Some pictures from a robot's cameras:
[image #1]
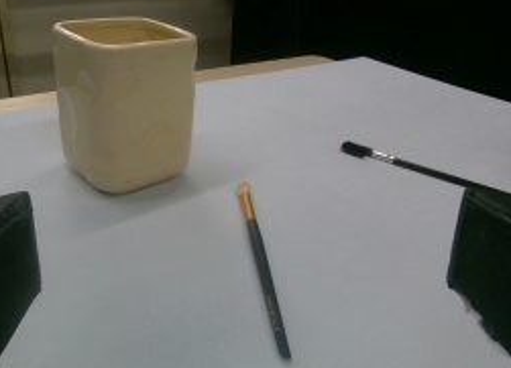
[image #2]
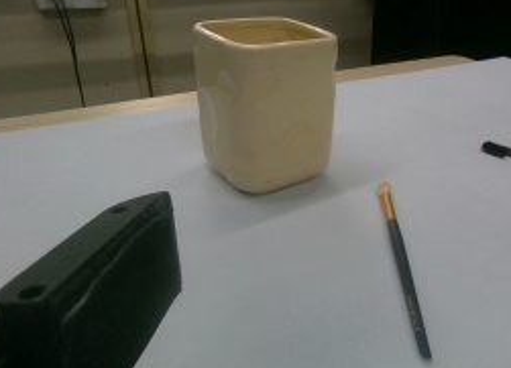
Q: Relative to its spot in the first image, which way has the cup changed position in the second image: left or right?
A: Right.
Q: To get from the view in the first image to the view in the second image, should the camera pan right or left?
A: Left.
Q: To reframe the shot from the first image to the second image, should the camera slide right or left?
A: Left.
